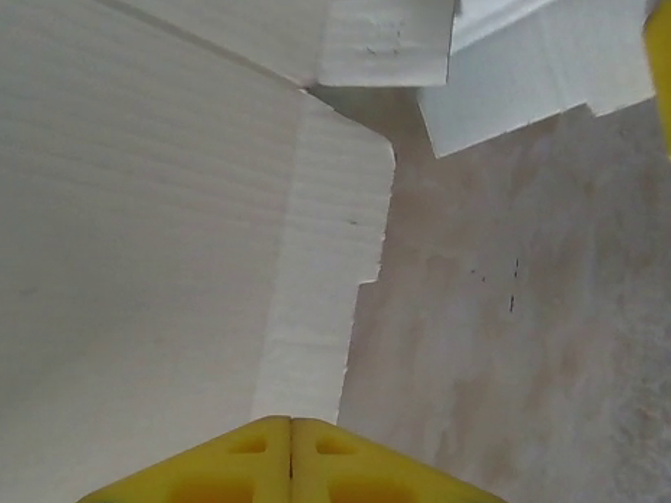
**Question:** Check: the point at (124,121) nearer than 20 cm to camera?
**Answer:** yes

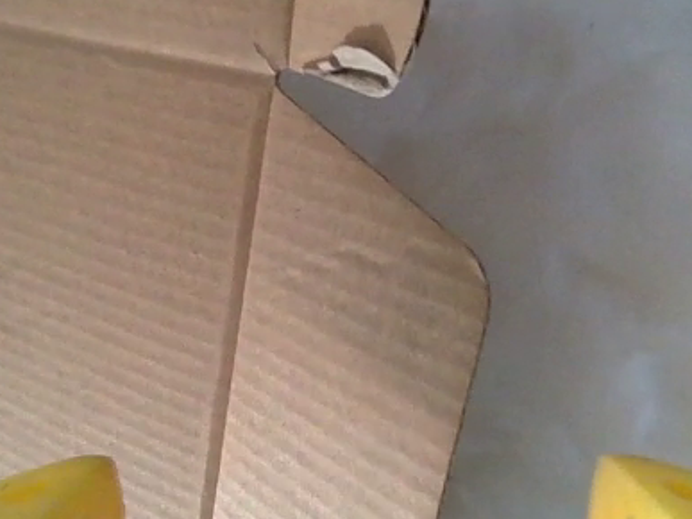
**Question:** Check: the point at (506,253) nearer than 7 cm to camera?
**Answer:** no

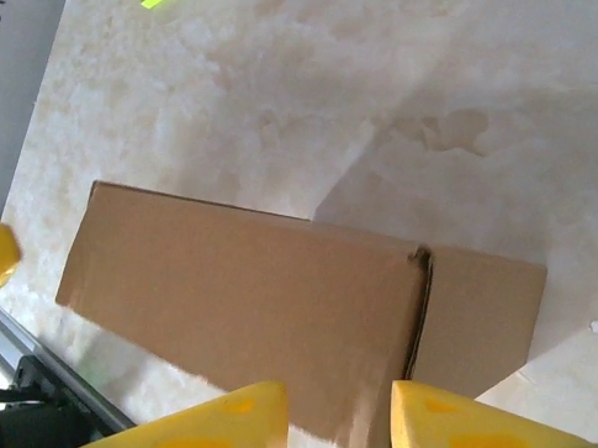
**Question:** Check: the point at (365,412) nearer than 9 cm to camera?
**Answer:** no

